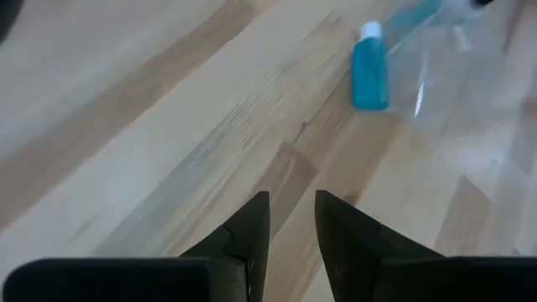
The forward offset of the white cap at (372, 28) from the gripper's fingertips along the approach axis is 20.2 centimetres.
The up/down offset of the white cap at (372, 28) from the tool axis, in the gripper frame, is 8.1 centimetres up.
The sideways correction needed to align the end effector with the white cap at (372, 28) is 9.1 centimetres right.
